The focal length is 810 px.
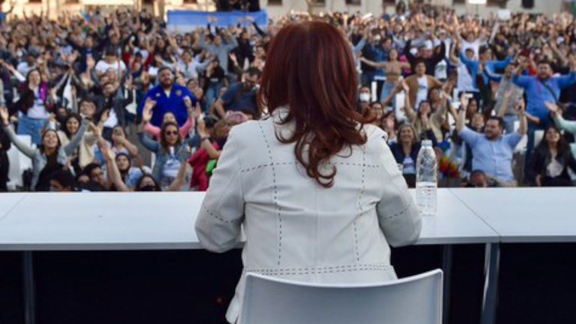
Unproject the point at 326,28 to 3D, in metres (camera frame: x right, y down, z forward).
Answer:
(0.10, -0.33, 2.00)

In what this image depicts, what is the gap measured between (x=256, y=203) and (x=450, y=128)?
623 centimetres

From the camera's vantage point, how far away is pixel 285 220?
196 cm

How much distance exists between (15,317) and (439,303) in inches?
76.3

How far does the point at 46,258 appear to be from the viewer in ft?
10.3

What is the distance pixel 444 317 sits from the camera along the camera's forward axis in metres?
3.13

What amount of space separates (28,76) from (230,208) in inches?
297

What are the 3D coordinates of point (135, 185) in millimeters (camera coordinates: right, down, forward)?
(-1135, 175, 6041)

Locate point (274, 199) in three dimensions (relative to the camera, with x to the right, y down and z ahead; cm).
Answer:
(-3, 9, 196)

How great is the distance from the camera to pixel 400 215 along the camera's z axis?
2.10 m

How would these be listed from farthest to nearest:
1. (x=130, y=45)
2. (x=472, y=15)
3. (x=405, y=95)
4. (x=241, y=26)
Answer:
(x=472, y=15), (x=241, y=26), (x=130, y=45), (x=405, y=95)

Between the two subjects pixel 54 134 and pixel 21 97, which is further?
pixel 21 97

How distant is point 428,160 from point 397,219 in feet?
3.04

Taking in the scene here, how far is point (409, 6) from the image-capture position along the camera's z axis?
44524 millimetres

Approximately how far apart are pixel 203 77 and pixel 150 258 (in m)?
7.97

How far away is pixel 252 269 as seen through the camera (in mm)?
2008

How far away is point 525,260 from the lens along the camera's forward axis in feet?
10.7

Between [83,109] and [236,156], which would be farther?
[83,109]

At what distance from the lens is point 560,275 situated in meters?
3.28

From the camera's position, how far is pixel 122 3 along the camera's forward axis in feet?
103

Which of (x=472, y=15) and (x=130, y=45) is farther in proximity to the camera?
(x=472, y=15)

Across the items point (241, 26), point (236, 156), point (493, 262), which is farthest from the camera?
point (241, 26)

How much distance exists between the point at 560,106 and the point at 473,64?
10.4 ft
